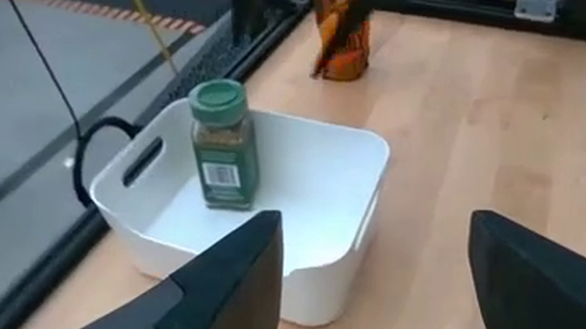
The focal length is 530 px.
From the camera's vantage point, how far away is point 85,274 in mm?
430

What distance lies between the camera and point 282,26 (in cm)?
70.6

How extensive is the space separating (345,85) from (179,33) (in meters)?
2.173

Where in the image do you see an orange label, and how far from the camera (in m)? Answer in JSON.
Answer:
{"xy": [357, 57], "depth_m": 0.607}

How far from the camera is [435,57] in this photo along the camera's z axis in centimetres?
64.6

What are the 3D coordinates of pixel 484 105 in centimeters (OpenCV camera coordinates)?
(21.2, -6.6, 56.9)

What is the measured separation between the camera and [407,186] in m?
0.483

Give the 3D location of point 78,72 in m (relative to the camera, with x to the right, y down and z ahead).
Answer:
(-0.956, -0.414, 2.416)

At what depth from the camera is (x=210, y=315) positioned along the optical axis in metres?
0.064

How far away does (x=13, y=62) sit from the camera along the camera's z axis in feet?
8.331

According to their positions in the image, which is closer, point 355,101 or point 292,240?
point 292,240

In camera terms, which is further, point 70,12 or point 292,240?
point 70,12

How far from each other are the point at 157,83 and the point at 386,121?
1.903m

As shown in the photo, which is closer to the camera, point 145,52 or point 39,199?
point 39,199

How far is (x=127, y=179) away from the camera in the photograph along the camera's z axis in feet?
1.388

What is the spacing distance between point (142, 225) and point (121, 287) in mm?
53

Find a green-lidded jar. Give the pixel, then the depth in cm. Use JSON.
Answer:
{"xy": [220, 142], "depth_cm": 42.0}

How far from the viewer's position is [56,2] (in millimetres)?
2999

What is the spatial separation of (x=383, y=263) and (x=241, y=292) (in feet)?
1.180
